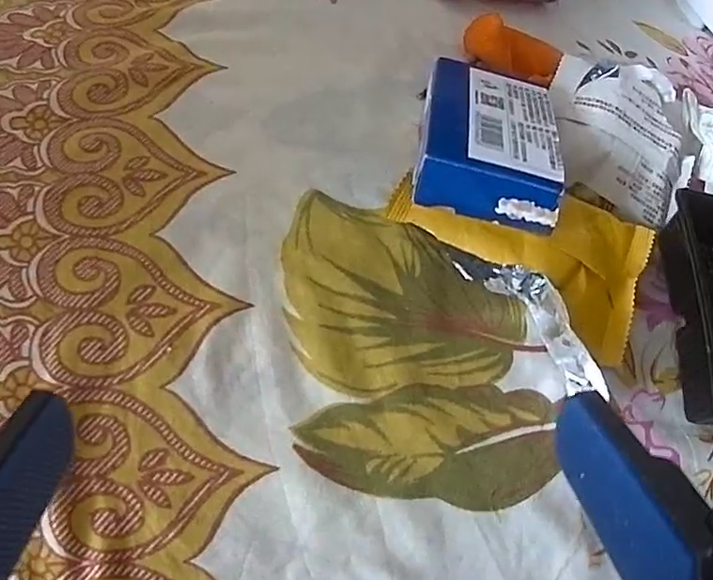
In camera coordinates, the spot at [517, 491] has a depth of 205 mm.
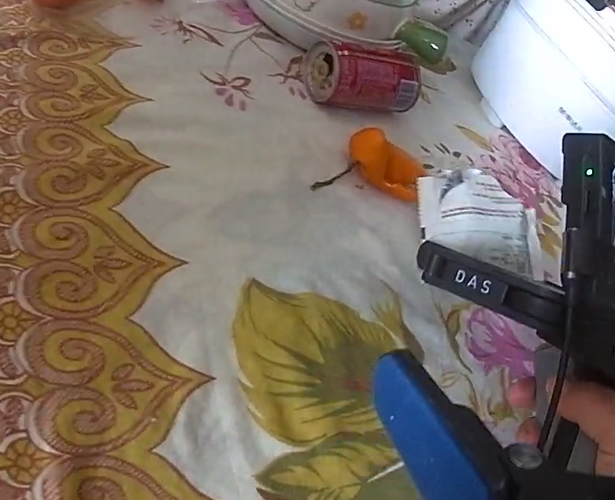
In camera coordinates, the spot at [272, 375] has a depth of 222 mm.
